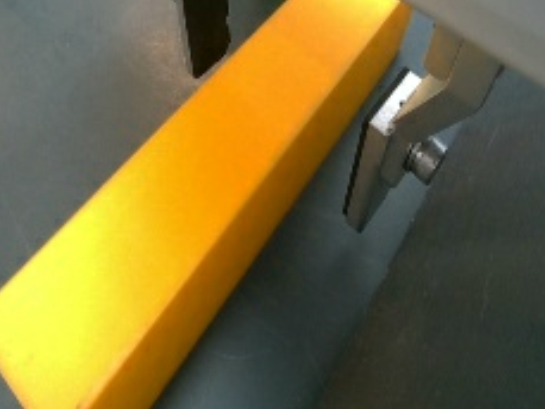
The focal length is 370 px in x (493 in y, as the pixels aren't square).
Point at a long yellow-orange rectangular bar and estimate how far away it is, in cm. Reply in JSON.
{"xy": [86, 336], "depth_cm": 9.6}
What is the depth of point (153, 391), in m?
0.118
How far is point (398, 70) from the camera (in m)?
0.197
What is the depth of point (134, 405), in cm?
11.0
